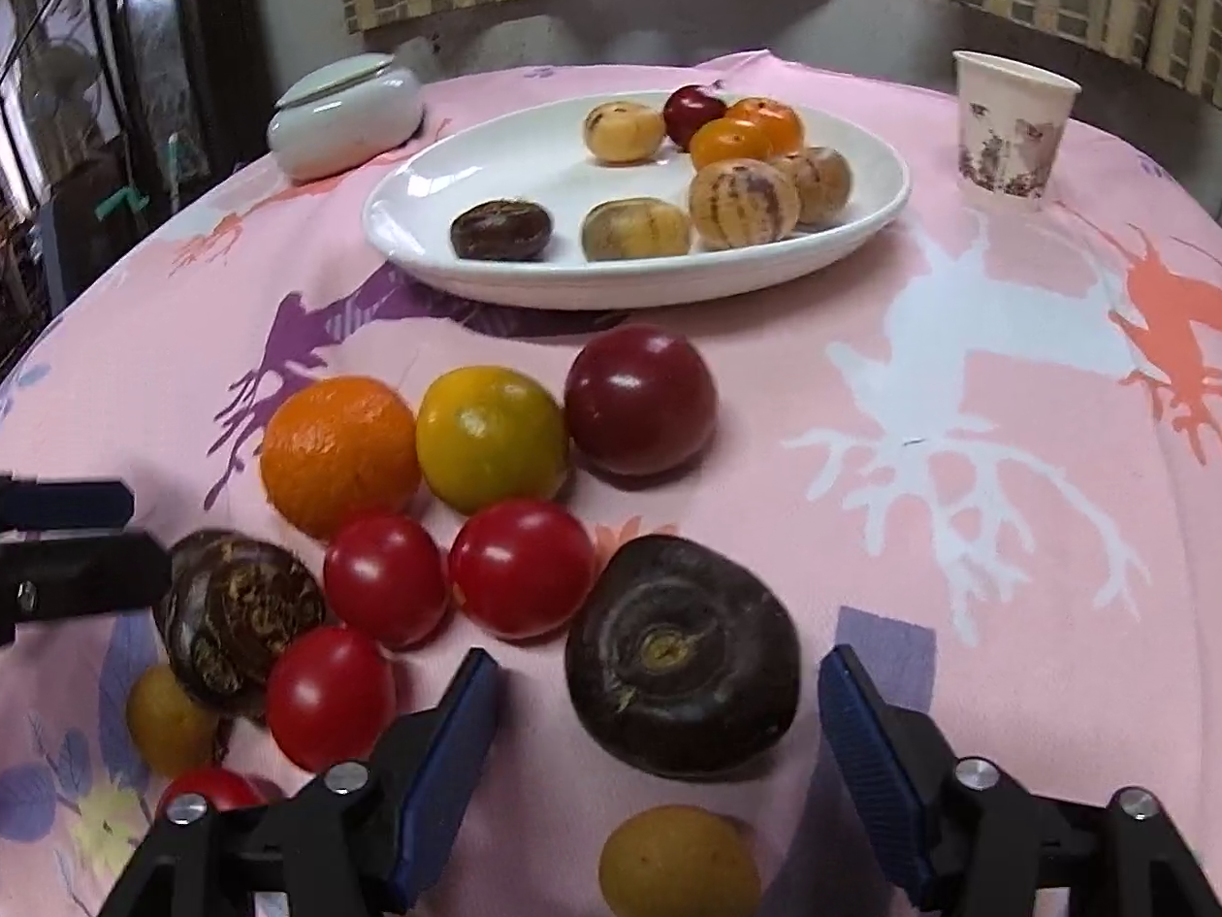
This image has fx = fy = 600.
object width the dark round fruit at (679, 653) ... 4 centimeters
straight-line distance the white oval plate at (528, 154) to the yellow fruit at (490, 430) ... 26 centimeters
